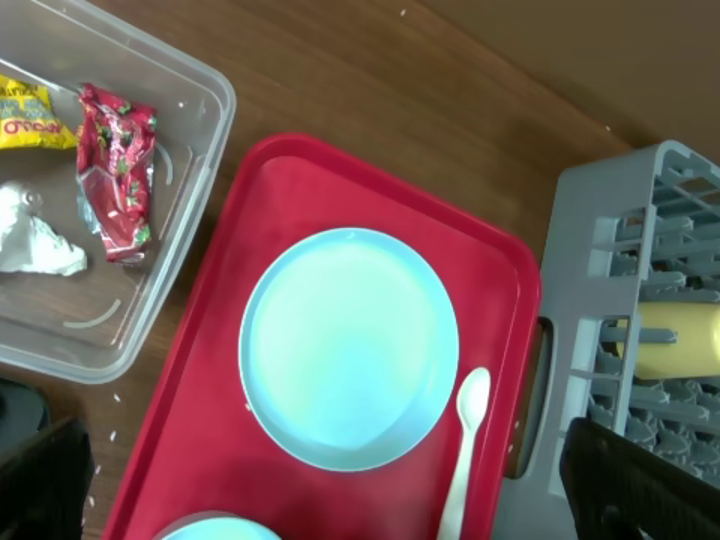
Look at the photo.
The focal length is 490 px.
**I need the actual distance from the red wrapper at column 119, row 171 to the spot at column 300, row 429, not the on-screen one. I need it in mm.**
226

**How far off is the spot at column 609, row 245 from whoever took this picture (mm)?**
434

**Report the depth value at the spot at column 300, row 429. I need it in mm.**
365

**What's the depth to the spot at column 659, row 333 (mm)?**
427

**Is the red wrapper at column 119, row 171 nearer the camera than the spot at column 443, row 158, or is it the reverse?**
red wrapper at column 119, row 171

